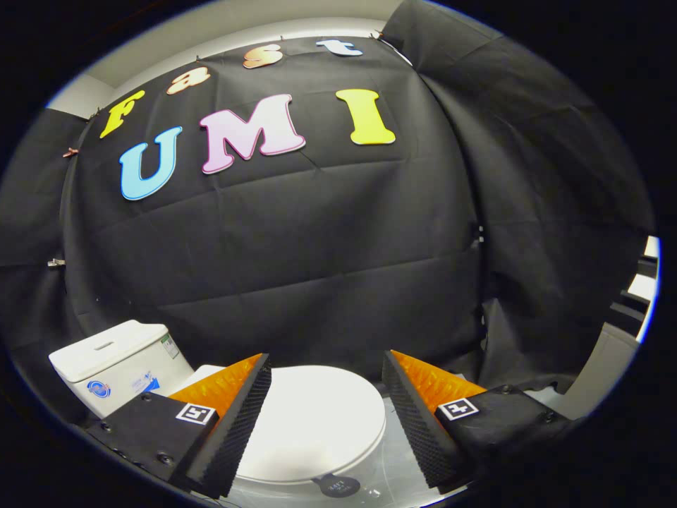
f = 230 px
Work out how far point x=315, y=281 is from the camera's viewpoint. Roughly is fine. About 0.73 m.
Could you estimate how far point x=261, y=142 is from the camera? Roughly is fine. Roughly 0.65 m from the viewpoint.
what is distance between point x=250, y=198 and point x=261, y=142
Roughly is fine. It comes to 0.24 m.
Judging by depth only, is point x=517, y=231 nearer to the viewer than point x=474, y=168? yes
